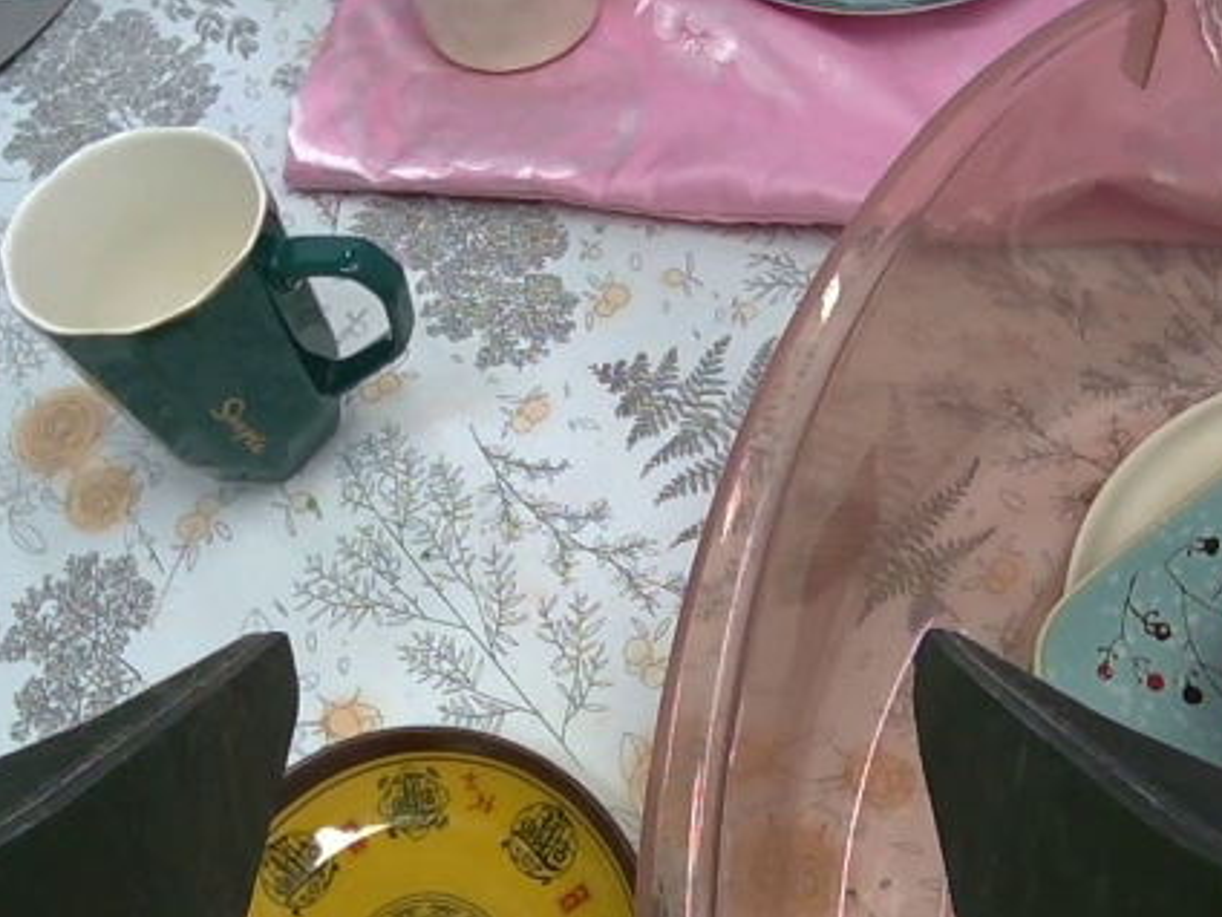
[request] In a list sorted by decreasing x-coordinate, would an object exactly at the image centre come before or after the dark mug?
[reply] Before.
[request] If this photo were printed across a two-page spread, which page would the dark mug be on, left or right?
[reply] Left.
